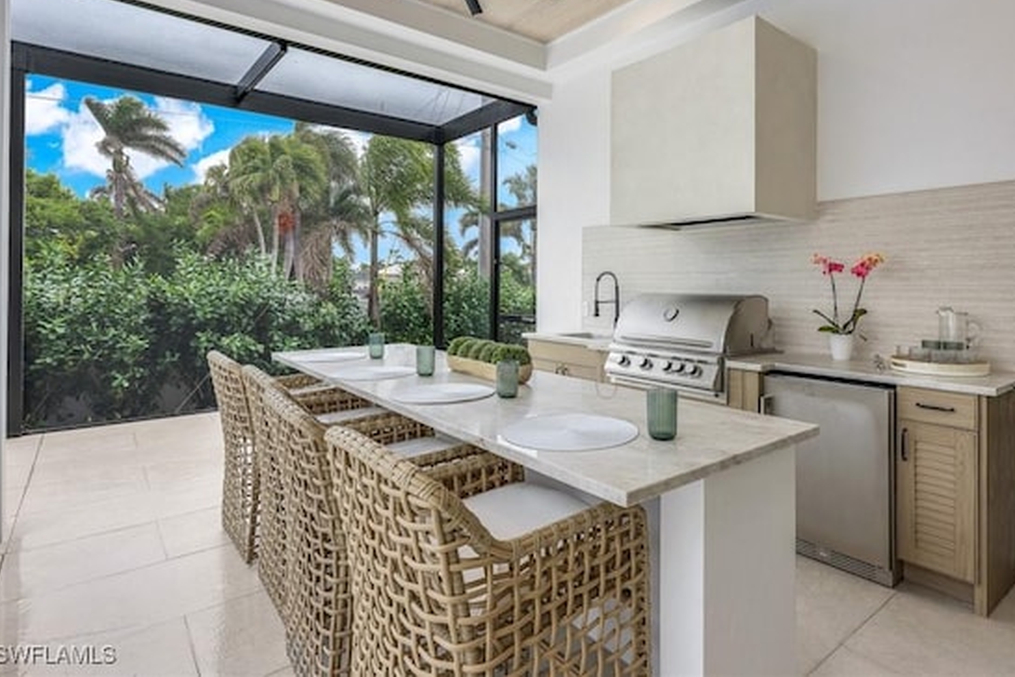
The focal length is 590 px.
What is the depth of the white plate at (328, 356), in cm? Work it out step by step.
Opposite edges: (298, 357), (366, 354)
Real size: about 32.5 cm
Size in pixels = sqrt((366 - 298)^2 + (357 - 354)^2) = 68 px
Depth = focal length * real size / size in pixels = 590 * 32.5 / 68 = 282.0 cm
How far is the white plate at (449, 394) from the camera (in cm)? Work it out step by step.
Opposite edges: (390, 397), (494, 389)
Real size: about 33.3 cm
Size in pixels = sqrt((494 - 390)^2 + (397 - 389)^2) = 104 px
Depth = focal length * real size / size in pixels = 590 * 33.3 / 104 = 188.9 cm
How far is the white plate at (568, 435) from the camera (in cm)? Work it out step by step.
Opposite edges: (498, 433), (639, 433)
Real size: about 34.5 cm
Size in pixels = 639 - 498 = 141 px
Depth = focal length * real size / size in pixels = 590 * 34.5 / 141 = 144.4 cm
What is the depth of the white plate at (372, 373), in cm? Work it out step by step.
Opposite edges: (328, 375), (415, 374)
Real size: about 33.6 cm
Size in pixels = sqrt((415 - 328)^2 + (375 - 374)^2) = 87 px
Depth = focal length * real size / size in pixels = 590 * 33.6 / 87 = 227.9 cm
